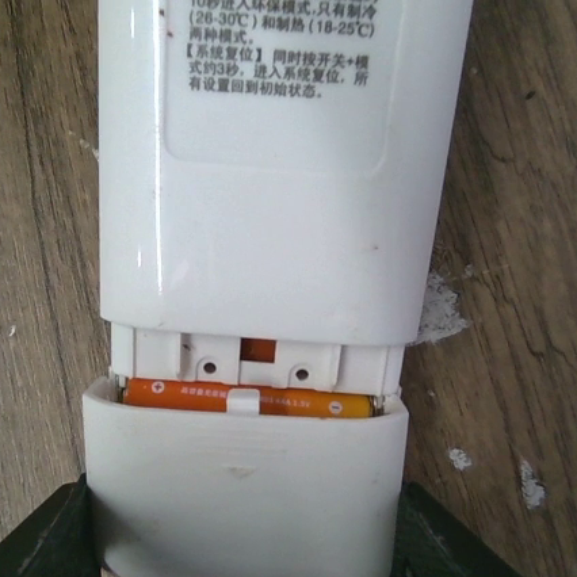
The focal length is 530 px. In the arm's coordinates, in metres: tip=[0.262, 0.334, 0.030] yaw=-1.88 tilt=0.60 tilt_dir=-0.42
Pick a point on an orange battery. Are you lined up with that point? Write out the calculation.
Orange battery: pixel (184, 396)
Spot straight below the gripper: (267, 515)
Error right in the picture ≈ -0.014 m
Error up in the picture ≈ 0.021 m
Picture right, in the arm's axes = (cos(yaw), sin(yaw)) = (cos(-1.88), sin(-1.88)) = (-0.304, -0.953)
Picture up, in the arm's axes = (-sin(yaw), cos(yaw)) = (0.953, -0.304)
Move = error right * picture right + error up * picture up = -0.014 * (-0.304, -0.953) + 0.021 * (0.953, -0.304) = (0.024, 0.007) m
New position = tip + move = (0.262, 0.334) + (0.024, 0.007) = (0.286, 0.341) m
Distance to move = sqrt(0.024^2 + 0.007^2) = 0.025 m
Lined up (within 0.02 m)? 0.025 >= 0.02, so no
